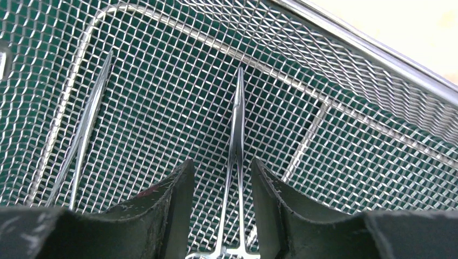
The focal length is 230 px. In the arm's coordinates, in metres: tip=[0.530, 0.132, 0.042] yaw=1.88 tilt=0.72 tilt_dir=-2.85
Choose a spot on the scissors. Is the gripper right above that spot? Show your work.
Scissors: at (78, 148)
Going straight down, the gripper lands at: (223, 159)
Error right in the picture ~ -0.092 m
Error up in the picture ~ 0.008 m
Picture right, in the arm's axes = (cos(yaw), sin(yaw)) = (cos(1.88), sin(1.88)) = (-0.304, 0.953)
Picture up, in the arm's axes = (-sin(yaw), cos(yaw)) = (-0.953, -0.304)
Move = error right * picture right + error up * picture up = -0.092 * (-0.304, 0.953) + 0.008 * (-0.953, -0.304) = (0.020, -0.090) m
New position = tip + move = (0.530, 0.132) + (0.020, -0.090) = (0.550, 0.042) m
Length of the move = sqrt(0.020**2 + (-0.090)**2) = 0.092 m
Lined up (within 0.02 m)? 0.092 >= 0.02, so no
